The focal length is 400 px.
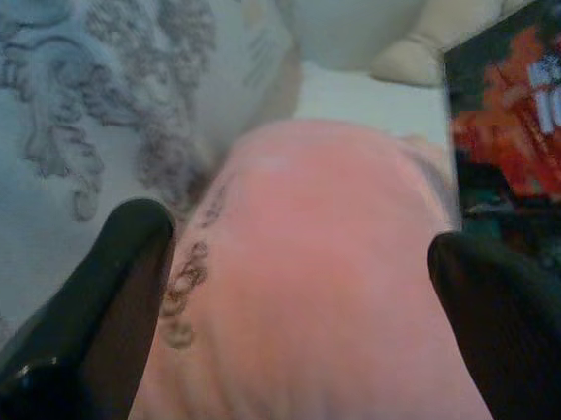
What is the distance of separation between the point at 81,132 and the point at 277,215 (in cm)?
11.8

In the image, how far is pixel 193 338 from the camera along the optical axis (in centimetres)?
20.1

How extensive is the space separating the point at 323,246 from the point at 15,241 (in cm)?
14.8

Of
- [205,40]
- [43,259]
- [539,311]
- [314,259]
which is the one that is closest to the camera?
[539,311]

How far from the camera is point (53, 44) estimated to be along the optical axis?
197 mm

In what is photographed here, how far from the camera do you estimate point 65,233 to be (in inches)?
7.74

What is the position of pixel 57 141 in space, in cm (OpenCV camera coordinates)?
(-10.9, -3.3, 19.5)

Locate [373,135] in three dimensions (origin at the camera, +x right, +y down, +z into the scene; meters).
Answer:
(0.085, -0.068, 0.374)

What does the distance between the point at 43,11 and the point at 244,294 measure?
17.0 cm

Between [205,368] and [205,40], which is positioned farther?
[205,40]

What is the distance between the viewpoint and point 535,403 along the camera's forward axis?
0.224 ft

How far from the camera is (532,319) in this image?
0.224 feet

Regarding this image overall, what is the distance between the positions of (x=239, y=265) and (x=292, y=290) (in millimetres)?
31

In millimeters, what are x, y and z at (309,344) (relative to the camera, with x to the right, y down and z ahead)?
(14, 65, 196)

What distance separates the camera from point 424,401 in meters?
0.186

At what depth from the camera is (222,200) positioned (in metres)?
0.271

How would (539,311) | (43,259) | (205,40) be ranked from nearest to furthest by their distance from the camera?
(539,311), (43,259), (205,40)

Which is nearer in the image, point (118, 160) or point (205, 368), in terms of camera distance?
point (205, 368)

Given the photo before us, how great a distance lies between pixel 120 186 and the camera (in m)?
0.246

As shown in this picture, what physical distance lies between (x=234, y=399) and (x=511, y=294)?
6.14 inches

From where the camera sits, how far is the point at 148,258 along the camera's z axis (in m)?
0.081

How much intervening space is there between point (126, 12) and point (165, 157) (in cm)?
10.4

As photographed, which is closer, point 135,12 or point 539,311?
point 539,311
